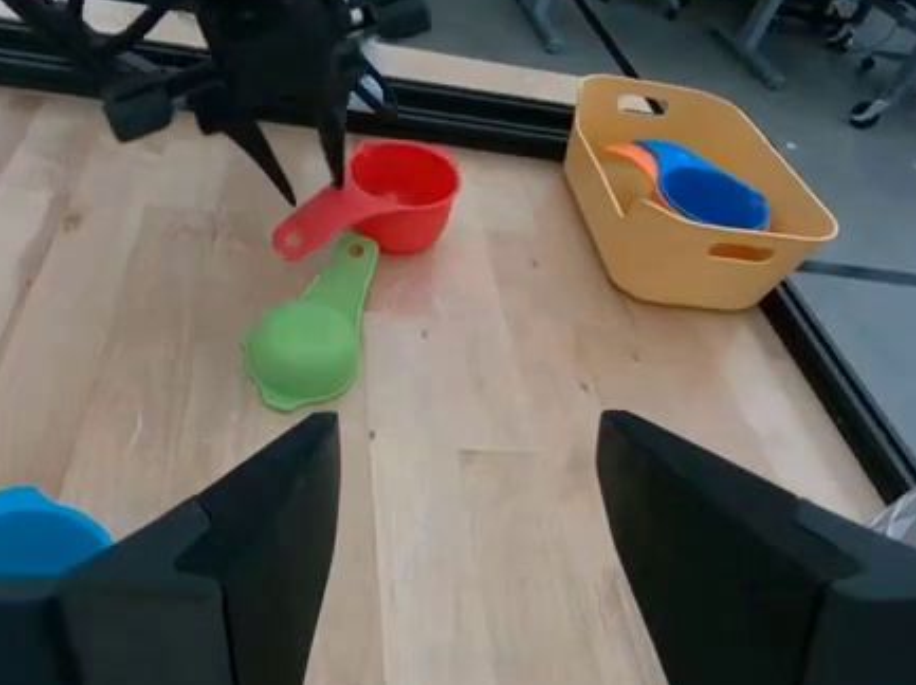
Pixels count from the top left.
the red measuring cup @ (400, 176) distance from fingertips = 38.3 centimeters
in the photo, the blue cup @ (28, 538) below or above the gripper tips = below
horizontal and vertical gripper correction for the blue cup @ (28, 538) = 15.0 centimeters to the left; 10.9 centimeters down
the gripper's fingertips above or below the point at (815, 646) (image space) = above
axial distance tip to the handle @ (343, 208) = 31.5 centimeters
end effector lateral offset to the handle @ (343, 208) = 4.5 centimeters to the left
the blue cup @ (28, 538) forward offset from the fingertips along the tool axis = 11.4 centimeters
